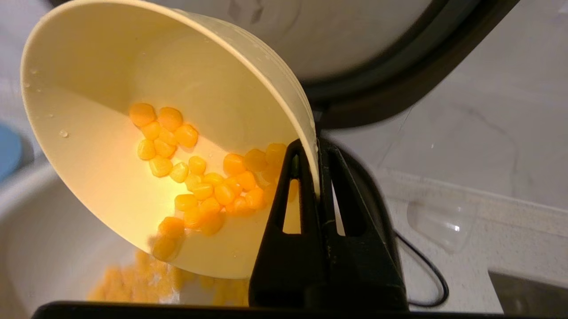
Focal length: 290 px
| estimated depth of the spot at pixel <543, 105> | 13.0 inches |
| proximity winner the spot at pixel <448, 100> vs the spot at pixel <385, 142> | the spot at pixel <448, 100> |
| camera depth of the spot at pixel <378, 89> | 7.7 inches |
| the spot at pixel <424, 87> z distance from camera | 7.4 inches |
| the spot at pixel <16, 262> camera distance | 5.2 inches |
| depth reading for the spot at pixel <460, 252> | 15.5 inches |
